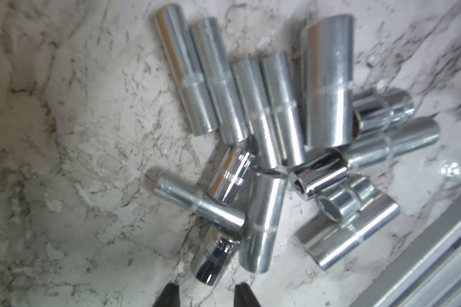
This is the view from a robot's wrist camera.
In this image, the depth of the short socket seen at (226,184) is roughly 0.091 m.
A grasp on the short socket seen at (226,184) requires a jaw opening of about 0.012 m.
